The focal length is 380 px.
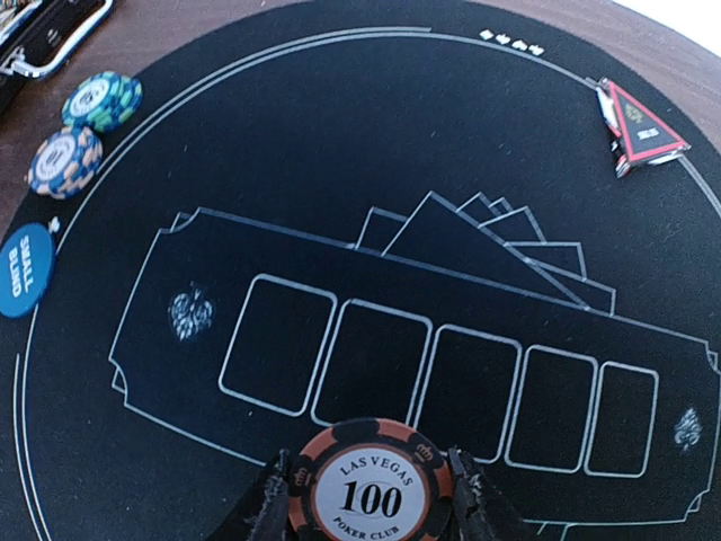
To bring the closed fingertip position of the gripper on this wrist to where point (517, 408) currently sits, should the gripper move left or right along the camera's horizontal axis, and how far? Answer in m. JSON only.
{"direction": "right", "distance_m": 0.054}

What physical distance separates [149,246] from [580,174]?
20.0 cm

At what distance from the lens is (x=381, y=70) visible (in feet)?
0.593

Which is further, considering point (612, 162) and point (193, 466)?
point (612, 162)

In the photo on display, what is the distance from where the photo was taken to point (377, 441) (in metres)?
0.085

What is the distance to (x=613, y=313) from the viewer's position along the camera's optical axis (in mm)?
138

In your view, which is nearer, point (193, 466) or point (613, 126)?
point (193, 466)

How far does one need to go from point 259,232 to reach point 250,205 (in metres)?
0.014

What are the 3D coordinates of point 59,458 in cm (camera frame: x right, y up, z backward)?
(-13.0, -8.1, -11.1)

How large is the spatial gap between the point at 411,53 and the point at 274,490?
0.207 meters

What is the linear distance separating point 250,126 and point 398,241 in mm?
89

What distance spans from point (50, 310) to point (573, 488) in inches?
9.21

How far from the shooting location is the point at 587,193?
6.22 inches

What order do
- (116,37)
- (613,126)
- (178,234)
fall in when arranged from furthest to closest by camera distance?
(116,37), (613,126), (178,234)

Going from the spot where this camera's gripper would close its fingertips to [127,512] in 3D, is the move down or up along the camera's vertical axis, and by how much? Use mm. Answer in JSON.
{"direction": "down", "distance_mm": 40}

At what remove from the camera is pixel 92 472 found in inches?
4.35

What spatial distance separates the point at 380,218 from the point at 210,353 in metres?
0.083

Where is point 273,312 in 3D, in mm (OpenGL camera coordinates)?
(-34, -17, -136)

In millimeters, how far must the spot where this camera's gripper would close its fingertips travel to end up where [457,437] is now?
43

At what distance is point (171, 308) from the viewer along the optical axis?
5.34 inches

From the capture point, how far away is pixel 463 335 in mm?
135

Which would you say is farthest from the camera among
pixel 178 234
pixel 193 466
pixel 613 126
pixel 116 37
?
pixel 116 37

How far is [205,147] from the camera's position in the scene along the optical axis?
162 millimetres

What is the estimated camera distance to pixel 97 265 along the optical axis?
5.55 inches

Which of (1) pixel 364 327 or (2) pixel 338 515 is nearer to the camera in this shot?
(2) pixel 338 515

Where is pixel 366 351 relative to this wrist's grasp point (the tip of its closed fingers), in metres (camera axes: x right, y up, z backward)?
(-0.001, 0.025, -0.040)

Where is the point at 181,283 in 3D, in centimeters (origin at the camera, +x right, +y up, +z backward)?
(-7.3, -0.6, -13.9)
